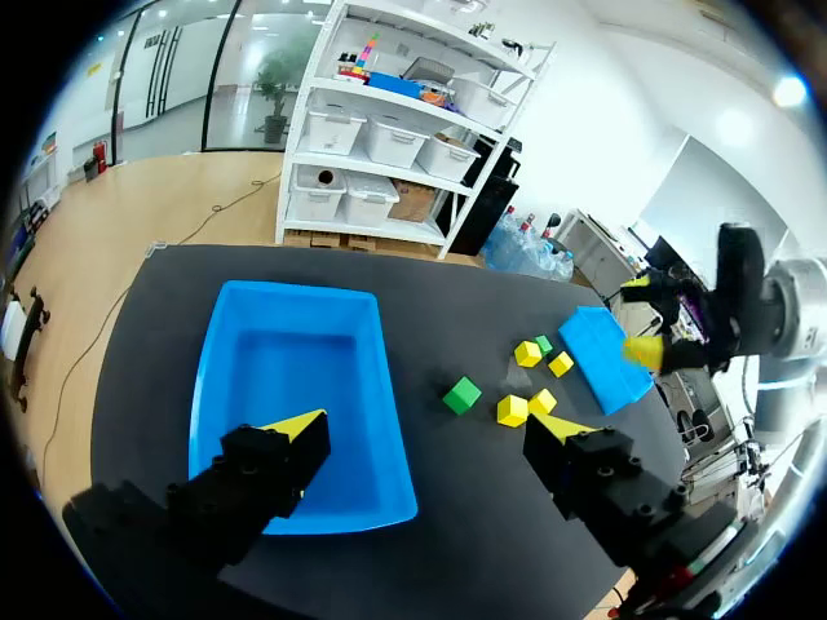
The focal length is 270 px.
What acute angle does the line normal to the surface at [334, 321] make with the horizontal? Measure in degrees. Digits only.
2

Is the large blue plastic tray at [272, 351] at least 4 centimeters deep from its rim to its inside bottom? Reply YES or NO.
YES

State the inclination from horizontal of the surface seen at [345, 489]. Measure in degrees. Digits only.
1

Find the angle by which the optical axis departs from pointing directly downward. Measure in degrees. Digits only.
48

